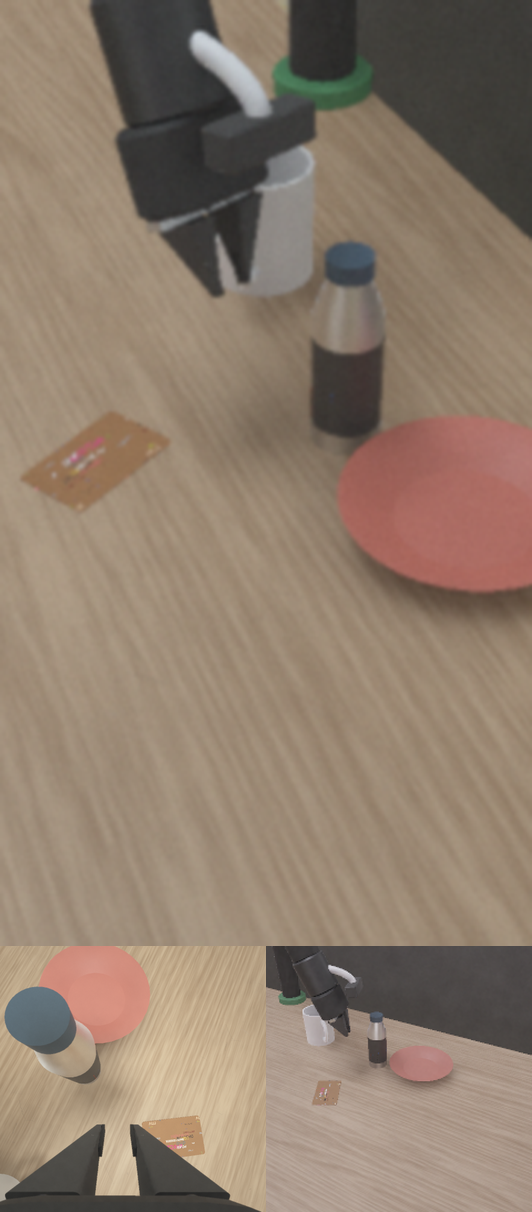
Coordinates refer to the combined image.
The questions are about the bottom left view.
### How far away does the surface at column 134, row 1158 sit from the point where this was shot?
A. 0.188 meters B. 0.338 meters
A

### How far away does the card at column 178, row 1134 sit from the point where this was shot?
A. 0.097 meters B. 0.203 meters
B

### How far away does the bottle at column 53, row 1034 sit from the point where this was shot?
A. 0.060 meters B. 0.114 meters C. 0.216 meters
A

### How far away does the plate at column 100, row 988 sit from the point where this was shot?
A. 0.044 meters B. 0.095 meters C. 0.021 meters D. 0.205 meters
D

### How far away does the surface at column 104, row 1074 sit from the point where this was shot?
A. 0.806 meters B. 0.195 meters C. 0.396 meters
B

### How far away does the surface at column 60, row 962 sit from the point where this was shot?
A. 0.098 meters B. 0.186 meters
B

